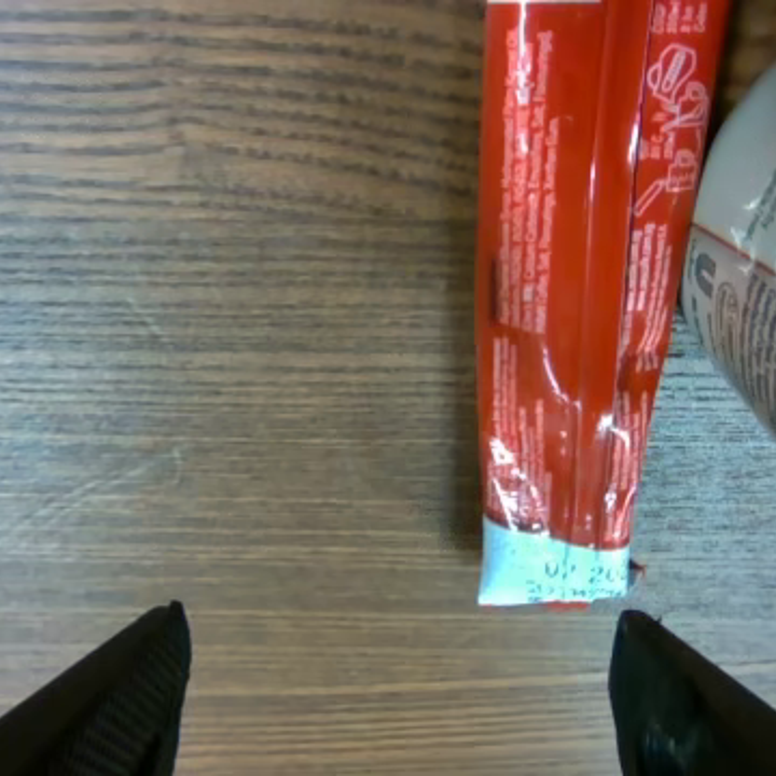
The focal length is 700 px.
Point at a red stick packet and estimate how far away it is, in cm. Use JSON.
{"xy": [600, 76], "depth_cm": 8.9}
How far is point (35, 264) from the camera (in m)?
0.108
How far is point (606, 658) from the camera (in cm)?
17.4
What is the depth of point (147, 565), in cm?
14.5
